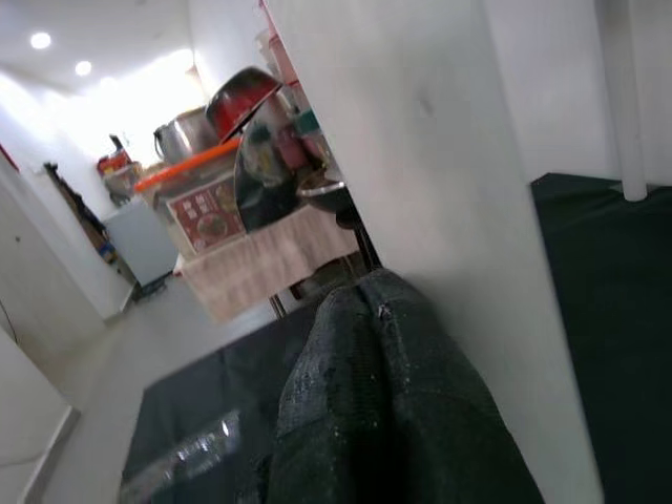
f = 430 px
<question>Okay, the spot at pixel [269, 95] versus the spot at pixel [623, 174]: which one's closer to the camera? Answer in a sentence.</question>
<answer>Comparing the spot at pixel [269, 95] and the spot at pixel [623, 174], the smaller distance from the camera belongs to the spot at pixel [623, 174].</answer>
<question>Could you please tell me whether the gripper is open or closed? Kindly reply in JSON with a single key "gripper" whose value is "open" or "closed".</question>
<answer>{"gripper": "closed"}</answer>
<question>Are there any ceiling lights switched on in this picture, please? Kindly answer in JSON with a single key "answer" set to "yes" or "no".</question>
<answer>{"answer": "yes"}</answer>
<question>Tell me which of the leg seen at [420, 158] and the spot at pixel [153, 418] sits nearer to the lens. Answer in a sentence.</question>
<answer>For the leg seen at [420, 158] versus the spot at pixel [153, 418], closer to the camera is the leg seen at [420, 158].</answer>
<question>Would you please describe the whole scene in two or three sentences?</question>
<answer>This is a tilted, slightly blurry view of a room with white walls and a pale floor partly covered by dark mats. Past the edge of a white wall or pillar, a table with a light cloth holds a clear container with an orange lid, with a metal pot and a red bowl on top, among other kitchenware. The dark gripper reaches in from the bottom of the view.</answer>
<question>Determine whether the spot at pixel [459, 183] or the spot at pixel [163, 190] is closer to the camera. Answer in a sentence.</question>
<answer>For the spot at pixel [459, 183] versus the spot at pixel [163, 190], closer to the camera is the spot at pixel [459, 183].</answer>
